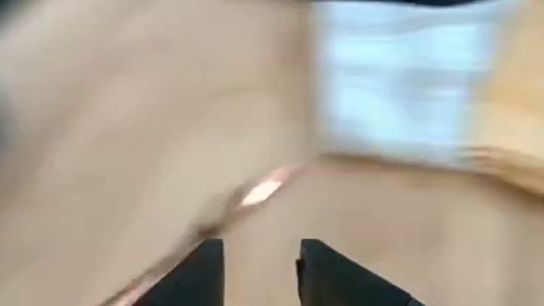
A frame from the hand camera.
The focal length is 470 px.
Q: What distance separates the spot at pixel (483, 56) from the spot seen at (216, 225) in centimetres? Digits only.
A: 28.1
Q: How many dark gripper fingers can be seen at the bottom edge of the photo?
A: There are two dark gripper fingers.
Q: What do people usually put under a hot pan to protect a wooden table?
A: A trivet or heat mat
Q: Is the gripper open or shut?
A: Open
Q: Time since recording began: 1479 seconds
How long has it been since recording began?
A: 1479 seconds
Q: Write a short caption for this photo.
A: Shiny coppery strip and pale rectangle on beige
